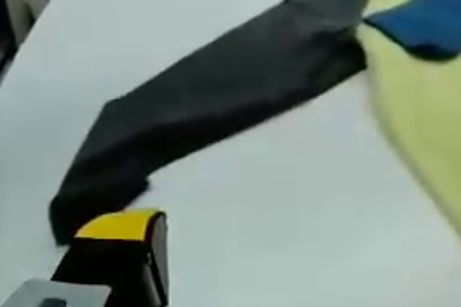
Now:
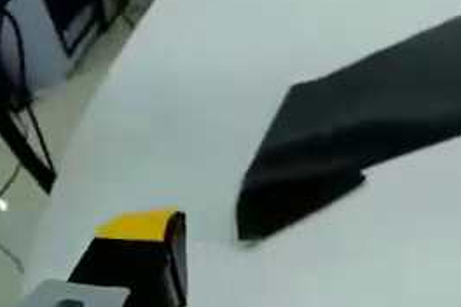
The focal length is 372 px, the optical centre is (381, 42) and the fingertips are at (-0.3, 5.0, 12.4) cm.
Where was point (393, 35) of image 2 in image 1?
[208, 36]
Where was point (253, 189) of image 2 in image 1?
[63, 202]
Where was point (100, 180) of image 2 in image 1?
out of view
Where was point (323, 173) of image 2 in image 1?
[117, 182]
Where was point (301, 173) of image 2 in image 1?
[100, 183]
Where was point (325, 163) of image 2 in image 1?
[120, 171]
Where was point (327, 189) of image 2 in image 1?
[118, 197]
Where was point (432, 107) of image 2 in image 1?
[220, 104]
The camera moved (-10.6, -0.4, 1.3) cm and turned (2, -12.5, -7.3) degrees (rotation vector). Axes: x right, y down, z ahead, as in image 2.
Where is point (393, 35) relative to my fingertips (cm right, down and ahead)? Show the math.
In image 1: (208, 36)
Lens distortion: too large to triangulate
Depth by eye ~ 35.5 cm
Right of the camera = (x - centre x) * depth / focal length = (393 - 381) * 35.5 / 372 = 1.1 cm
Down from the camera = (y - centre y) * depth / focal length = (35 - 42) * 35.5 / 372 = -0.7 cm
From the fingertips = (right, down, depth) - fingertips = (1.1, -0.7, 35.5) - (-0.3, 5.0, 12.4) = (1.4, -5.7, 23.1) cm
Between the fingers? no
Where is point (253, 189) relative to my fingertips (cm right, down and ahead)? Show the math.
In image 1: (63, 202)
Lens distortion: too large to triangulate
Depth by eye ~ 18.8 cm
Right of the camera ~ -7.2 cm
Down from the camera ~ 8.2 cm
From the fingertips = (right, down, depth) - fingertips = (-7.2, 8.2, 18.8) - (-0.3, 5.0, 12.4) = (-6.9, 3.2, 6.4) cm
Between the fingers? no
